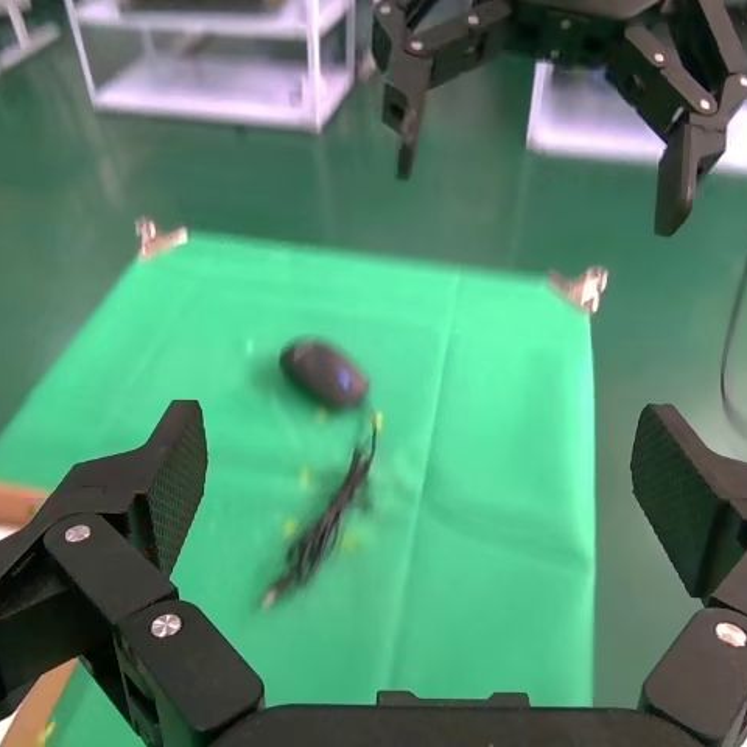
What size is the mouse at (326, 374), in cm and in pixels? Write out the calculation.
Actual size ~ 9.0 cm
Edge pixels: (288, 346), (362, 400)
Size in the image = sqrt((362 - 288)**2 + (400 - 346)**2) = 92 px
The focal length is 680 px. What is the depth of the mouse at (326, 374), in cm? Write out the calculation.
Depth = focal length * actual size / size in the image = 680 * 9.0 / 92 = 66.5 cm
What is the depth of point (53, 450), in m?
0.619
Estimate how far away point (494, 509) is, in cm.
58.1
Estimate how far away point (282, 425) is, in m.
0.638
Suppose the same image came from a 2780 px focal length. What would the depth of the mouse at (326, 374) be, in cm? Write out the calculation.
Depth = focal length * actual size / size in the image = 2780 * 9.0 / 92 = 272.0 cm
